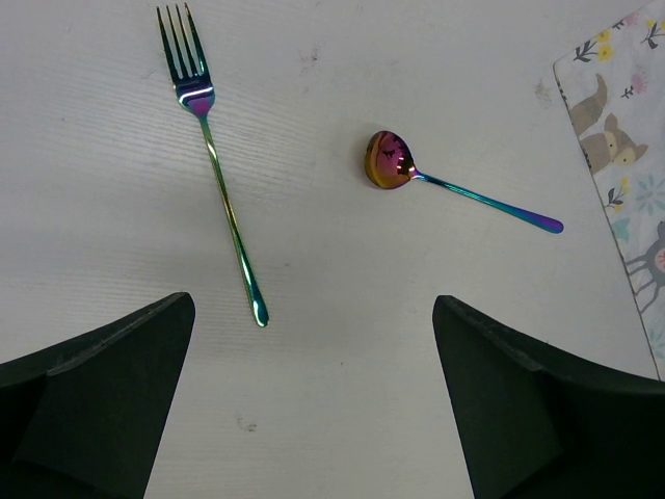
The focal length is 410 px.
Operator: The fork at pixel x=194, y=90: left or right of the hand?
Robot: In the photo, the fork at pixel x=194, y=90 is found to the left of the gripper.
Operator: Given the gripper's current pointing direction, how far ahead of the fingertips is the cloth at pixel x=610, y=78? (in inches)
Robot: Along where the gripper points, the separation between its tips and the cloth at pixel x=610, y=78 is 10.1 inches.
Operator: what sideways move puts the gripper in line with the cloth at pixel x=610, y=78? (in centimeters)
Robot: The left/right displacement of the cloth at pixel x=610, y=78 relative to the tool tip is 24.6 centimeters to the right.
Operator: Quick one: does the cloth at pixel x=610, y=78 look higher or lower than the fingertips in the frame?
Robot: The cloth at pixel x=610, y=78 is higher in the frame.
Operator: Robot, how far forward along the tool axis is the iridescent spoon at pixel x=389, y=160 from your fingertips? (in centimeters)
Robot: The iridescent spoon at pixel x=389, y=160 lies ahead of the gripper tips, along the gripper axis, by 14.5 centimeters.
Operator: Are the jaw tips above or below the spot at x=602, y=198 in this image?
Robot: The jaw tips appear below the spot at x=602, y=198 in the image.
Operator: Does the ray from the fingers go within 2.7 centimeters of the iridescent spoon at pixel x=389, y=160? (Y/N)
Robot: N.
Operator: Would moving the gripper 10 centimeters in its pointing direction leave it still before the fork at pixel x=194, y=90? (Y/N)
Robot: Y.
